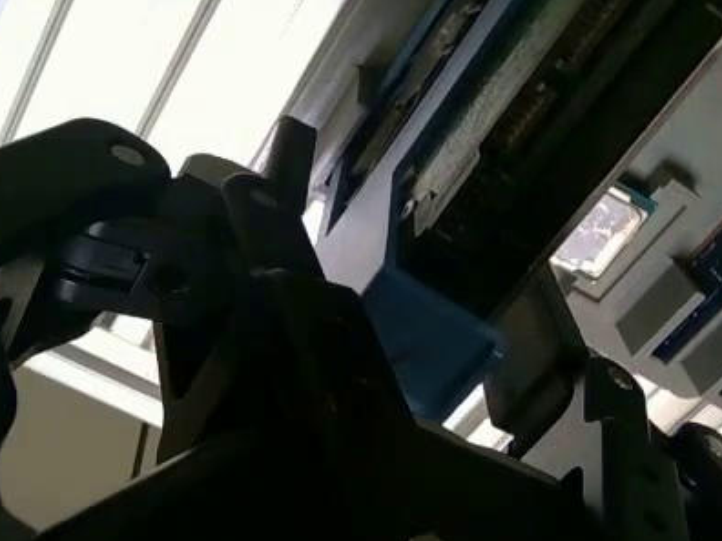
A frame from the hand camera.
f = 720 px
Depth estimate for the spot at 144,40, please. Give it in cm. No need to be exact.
24 cm
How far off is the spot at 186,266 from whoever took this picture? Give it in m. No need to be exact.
0.10 m
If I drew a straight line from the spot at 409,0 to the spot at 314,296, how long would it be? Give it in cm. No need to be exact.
16 cm
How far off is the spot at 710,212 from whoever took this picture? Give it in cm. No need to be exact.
26 cm
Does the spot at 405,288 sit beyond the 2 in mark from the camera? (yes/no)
yes
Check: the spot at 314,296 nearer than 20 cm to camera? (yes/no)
yes
